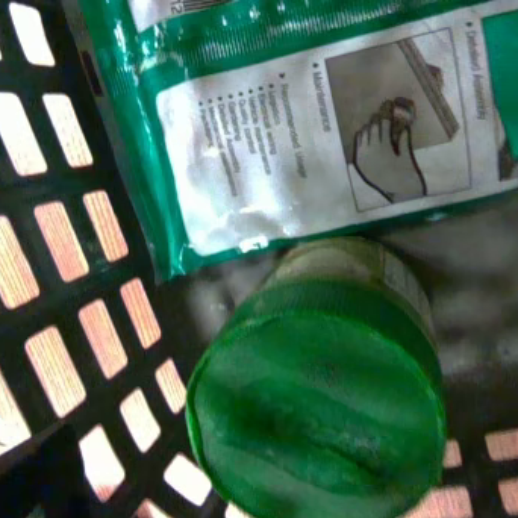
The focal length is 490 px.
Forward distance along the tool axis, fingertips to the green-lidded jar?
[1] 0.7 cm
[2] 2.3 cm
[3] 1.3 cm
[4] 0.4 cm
[2] 2.3 cm
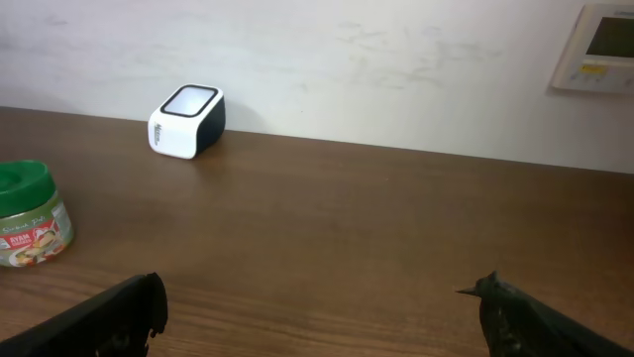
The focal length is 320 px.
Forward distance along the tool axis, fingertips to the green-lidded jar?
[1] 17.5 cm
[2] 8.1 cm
[1] 17.5 cm
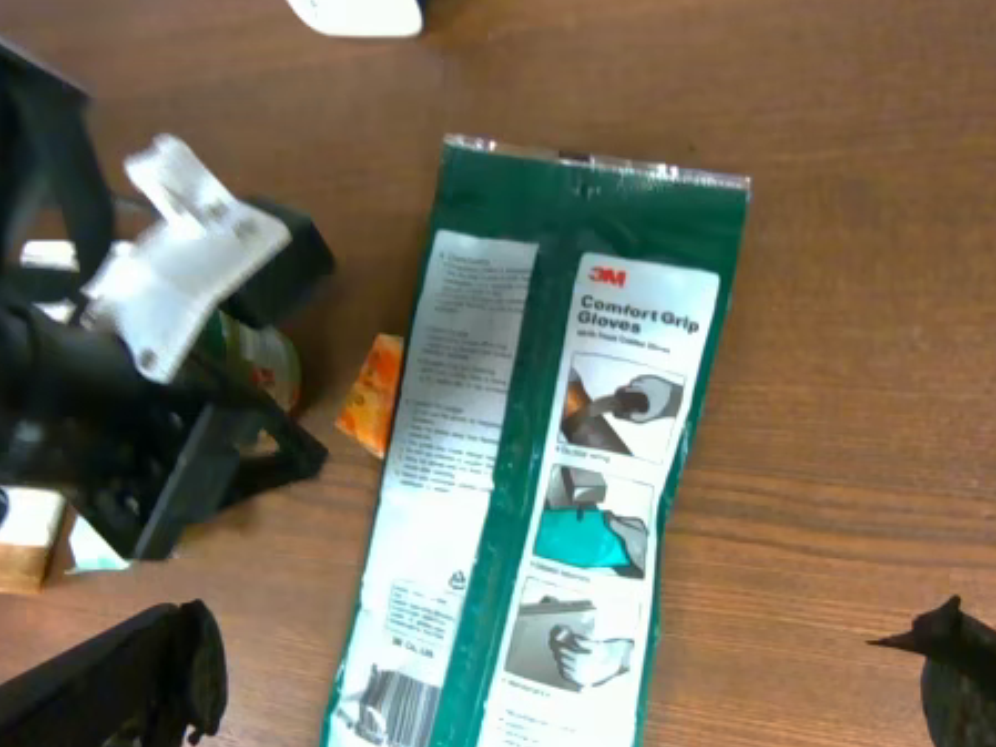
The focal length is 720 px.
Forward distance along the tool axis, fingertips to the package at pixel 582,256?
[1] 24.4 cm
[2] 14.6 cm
[1] 24.4 cm
